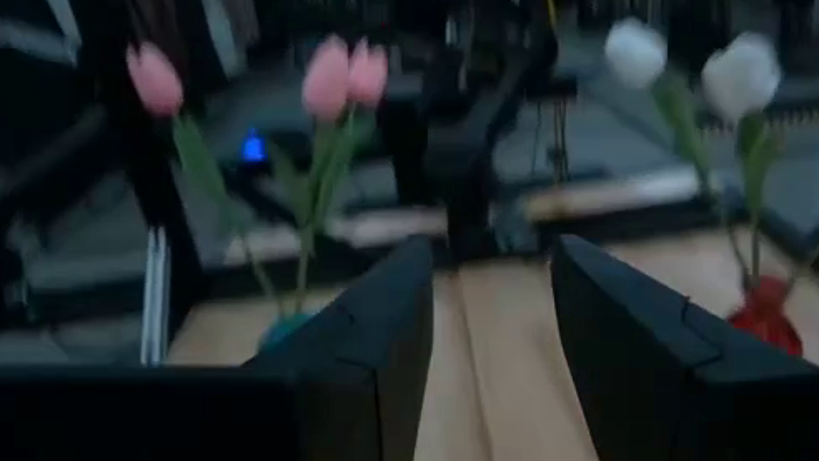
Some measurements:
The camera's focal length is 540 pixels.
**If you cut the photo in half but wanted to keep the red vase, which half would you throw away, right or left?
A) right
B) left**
B)

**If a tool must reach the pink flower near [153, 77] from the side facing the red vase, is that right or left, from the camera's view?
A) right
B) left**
A)

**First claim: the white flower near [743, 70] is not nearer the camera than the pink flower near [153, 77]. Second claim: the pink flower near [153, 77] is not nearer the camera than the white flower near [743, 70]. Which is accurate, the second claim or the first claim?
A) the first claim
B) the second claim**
B)

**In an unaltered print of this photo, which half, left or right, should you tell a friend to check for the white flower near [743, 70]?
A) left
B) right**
B)

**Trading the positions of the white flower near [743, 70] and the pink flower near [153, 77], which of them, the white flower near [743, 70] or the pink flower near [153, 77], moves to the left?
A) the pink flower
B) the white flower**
B)

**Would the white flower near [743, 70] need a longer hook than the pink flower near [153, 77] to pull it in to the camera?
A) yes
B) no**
B)

